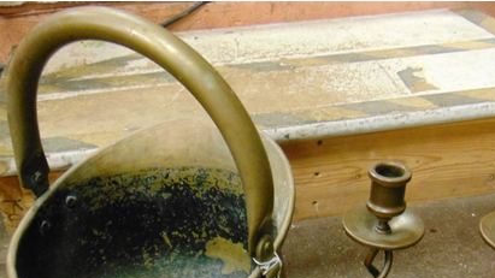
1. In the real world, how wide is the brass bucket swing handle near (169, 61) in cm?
about 24.8 cm
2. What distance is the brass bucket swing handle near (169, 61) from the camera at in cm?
about 77.4 cm
